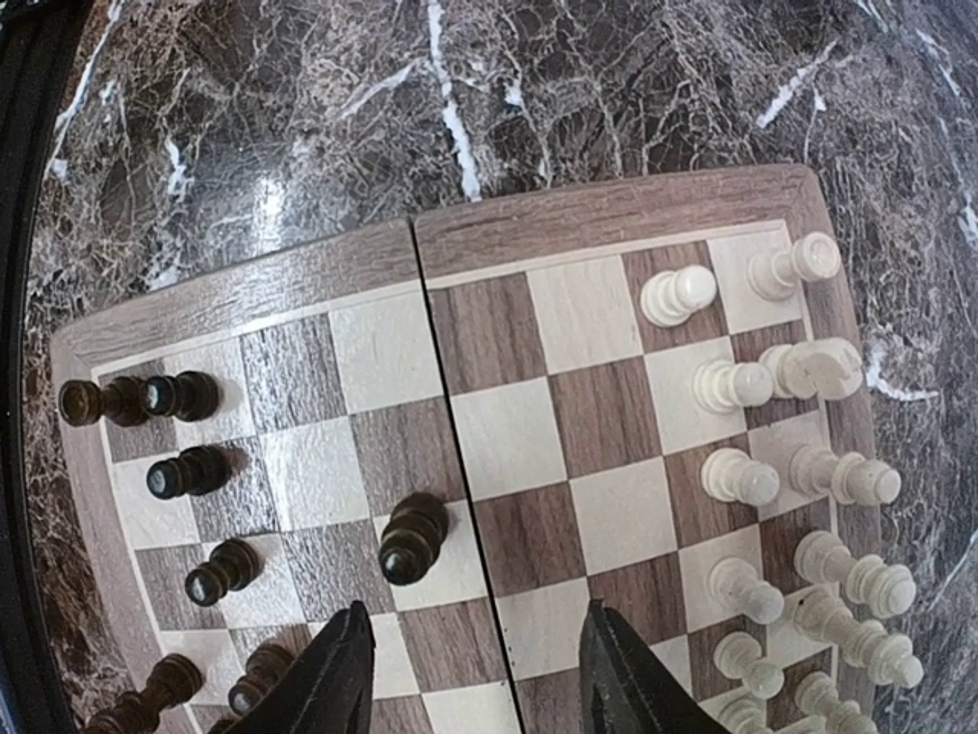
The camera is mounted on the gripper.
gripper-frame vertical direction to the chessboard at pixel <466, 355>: up
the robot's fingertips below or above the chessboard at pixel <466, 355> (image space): below
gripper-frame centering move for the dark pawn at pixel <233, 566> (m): left 0.071, then down 0.024
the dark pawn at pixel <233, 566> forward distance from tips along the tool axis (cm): 3.5
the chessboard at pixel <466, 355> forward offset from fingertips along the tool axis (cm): 7.3
